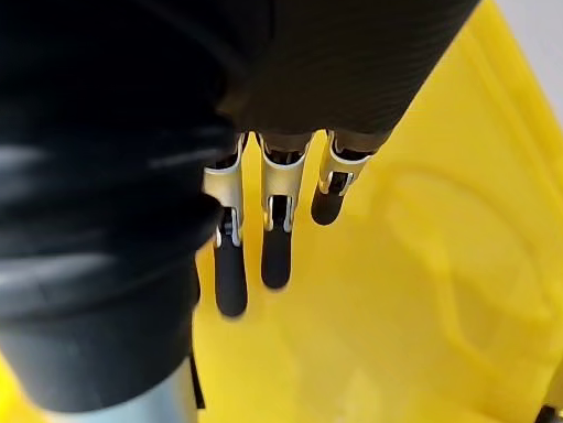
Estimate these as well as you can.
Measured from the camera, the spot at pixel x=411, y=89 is three inches away.
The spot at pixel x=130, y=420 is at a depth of two inches.
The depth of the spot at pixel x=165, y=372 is two inches.
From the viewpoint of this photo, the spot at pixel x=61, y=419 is two inches away.
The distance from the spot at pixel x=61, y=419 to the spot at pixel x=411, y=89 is four inches.
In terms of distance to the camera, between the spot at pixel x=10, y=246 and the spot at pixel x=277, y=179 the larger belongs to the spot at pixel x=277, y=179.
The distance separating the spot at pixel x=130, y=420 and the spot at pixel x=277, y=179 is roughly four inches.
